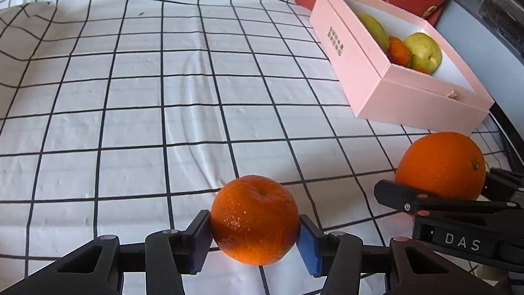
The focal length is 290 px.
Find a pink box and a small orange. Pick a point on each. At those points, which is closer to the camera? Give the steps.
Pink box: at (381, 91), depth ≈ 23.9 cm
Small orange: at (254, 212), depth ≈ 12.6 cm
Comparison: 12.6 < 23.9
Answer: small orange
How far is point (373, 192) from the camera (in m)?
0.215
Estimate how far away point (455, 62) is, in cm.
32.3
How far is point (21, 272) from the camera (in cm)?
11.7
